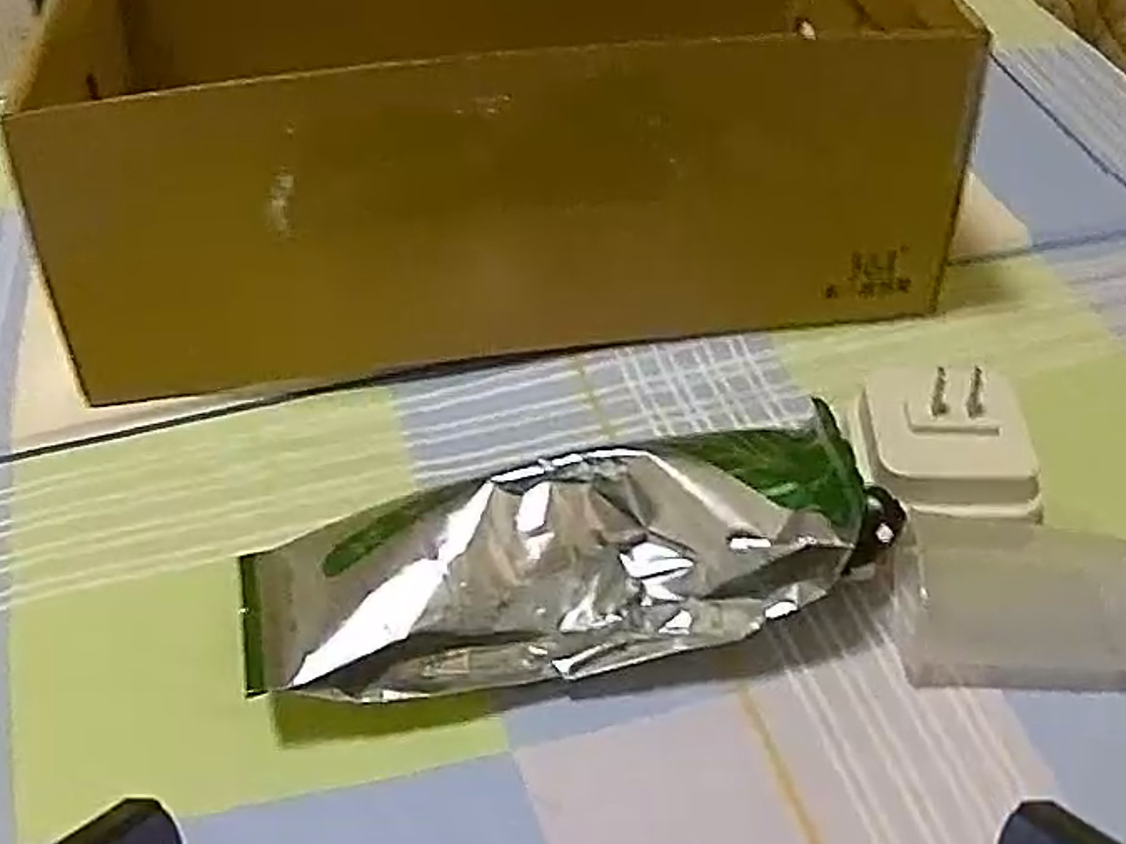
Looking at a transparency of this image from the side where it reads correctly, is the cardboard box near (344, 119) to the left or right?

left

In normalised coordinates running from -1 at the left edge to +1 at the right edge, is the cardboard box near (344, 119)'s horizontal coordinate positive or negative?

negative

